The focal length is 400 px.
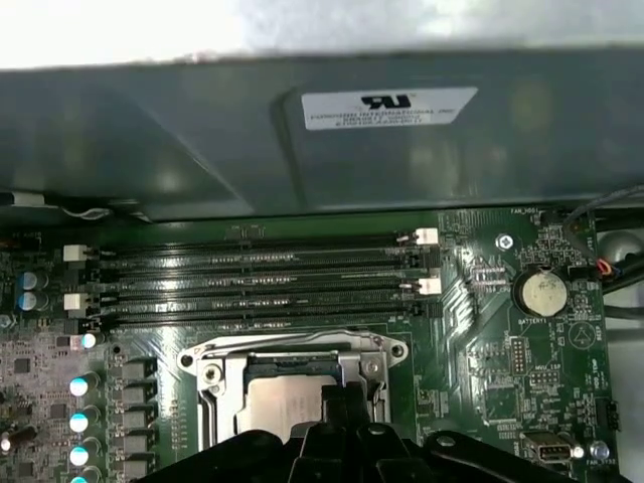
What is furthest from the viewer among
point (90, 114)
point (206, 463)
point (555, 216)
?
point (555, 216)

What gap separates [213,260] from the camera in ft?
0.590

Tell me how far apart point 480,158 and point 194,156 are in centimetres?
7.5

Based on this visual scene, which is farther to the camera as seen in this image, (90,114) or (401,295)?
(401,295)

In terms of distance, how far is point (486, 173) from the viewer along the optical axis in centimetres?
12.4

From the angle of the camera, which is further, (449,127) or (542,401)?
(542,401)

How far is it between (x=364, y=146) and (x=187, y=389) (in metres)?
0.139

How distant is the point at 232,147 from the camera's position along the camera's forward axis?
0.091 meters

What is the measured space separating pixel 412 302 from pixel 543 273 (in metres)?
0.060

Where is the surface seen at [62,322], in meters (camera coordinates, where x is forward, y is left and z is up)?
(0.179, 0.116, -0.035)

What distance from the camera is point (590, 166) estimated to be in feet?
0.394

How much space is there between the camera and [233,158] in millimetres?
100

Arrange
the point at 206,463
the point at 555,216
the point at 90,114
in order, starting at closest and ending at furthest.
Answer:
the point at 90,114 → the point at 206,463 → the point at 555,216

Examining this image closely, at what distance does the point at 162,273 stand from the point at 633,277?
22.2 cm

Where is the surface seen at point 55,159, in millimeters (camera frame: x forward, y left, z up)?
(100, 67, 22)

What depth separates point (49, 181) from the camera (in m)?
0.122

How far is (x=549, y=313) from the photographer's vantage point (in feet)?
0.572

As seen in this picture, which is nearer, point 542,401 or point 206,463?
point 206,463

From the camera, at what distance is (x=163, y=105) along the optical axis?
2.73 inches

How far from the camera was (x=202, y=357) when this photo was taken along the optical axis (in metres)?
0.175

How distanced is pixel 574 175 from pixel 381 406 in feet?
0.379

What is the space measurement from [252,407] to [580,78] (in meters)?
0.159

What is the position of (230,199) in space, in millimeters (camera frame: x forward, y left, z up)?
(147, 33, 17)
